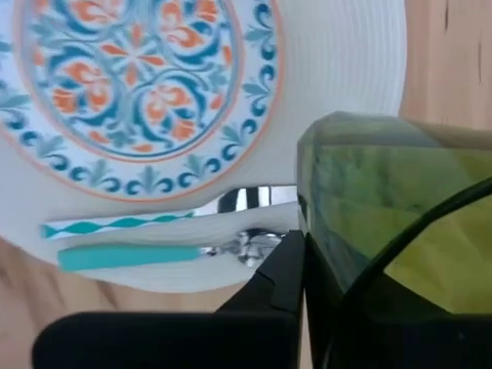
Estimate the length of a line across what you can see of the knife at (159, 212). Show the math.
True size ≈ 20.2 cm
Opposite edges: (41, 233), (295, 190)
Apparent size = sqrt((295 - 41)^2 + (233 - 190)^2) = 258 px
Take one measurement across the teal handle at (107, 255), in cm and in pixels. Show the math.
True size ≈ 10.7 cm
Opposite edges: (58, 260), (196, 247)
Apparent size = sqrt((196 - 58)^2 + (260 - 247)^2) = 139 px
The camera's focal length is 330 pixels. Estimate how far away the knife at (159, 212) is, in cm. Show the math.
Distance = focal length * true size / apparent size = 330 * 20.2 / 258 = 25.8 cm
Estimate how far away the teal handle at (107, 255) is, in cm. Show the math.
Distance = focal length * true size / apparent size = 330 * 10.7 / 139 = 25.4 cm
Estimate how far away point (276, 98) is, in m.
0.231
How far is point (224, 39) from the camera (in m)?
0.228
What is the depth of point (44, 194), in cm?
25.4
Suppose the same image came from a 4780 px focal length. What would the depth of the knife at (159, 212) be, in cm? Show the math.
Distance = focal length * true size / apparent size = 4780 * 20.2 / 258 = 374.2 cm
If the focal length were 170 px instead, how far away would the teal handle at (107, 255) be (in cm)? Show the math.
Distance = focal length * true size / apparent size = 170 * 10.7 / 139 = 13.1 cm
